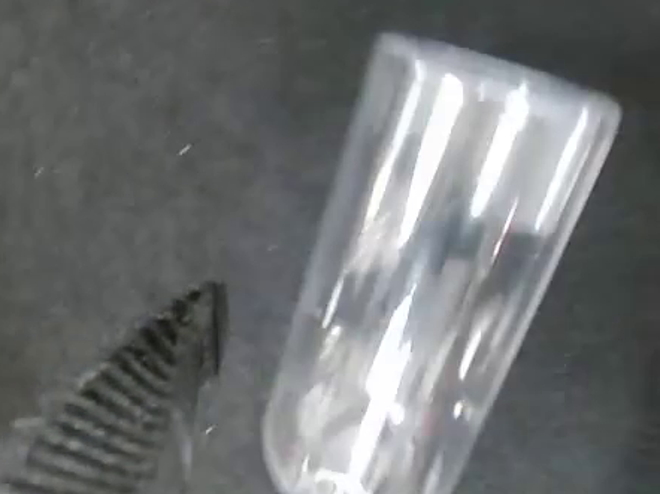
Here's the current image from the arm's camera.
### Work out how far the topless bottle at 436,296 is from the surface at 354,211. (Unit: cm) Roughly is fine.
3 cm

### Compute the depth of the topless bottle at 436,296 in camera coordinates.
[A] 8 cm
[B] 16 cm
[B]

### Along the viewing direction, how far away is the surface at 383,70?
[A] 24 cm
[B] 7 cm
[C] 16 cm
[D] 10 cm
[C]

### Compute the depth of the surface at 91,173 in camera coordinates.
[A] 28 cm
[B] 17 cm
[B]

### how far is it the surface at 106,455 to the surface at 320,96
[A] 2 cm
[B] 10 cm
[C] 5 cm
[B]

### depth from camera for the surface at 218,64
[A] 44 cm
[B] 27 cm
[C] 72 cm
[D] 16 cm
[D]

